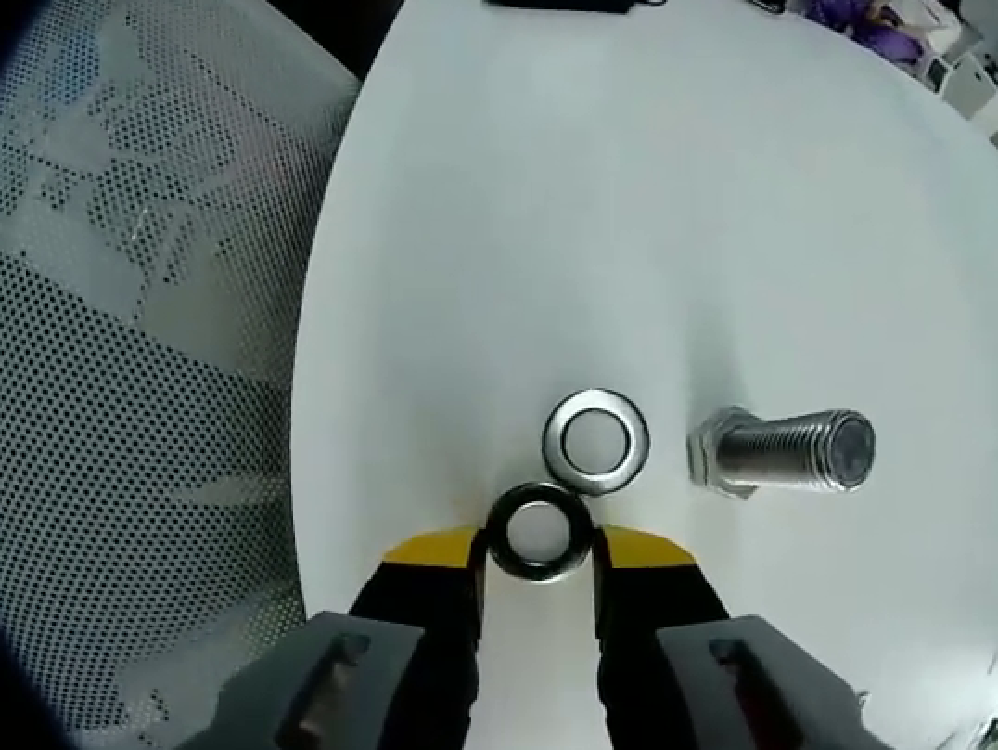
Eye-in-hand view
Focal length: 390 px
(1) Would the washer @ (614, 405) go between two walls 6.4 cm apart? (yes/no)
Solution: yes
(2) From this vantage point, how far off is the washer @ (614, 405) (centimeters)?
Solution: 13.4 cm
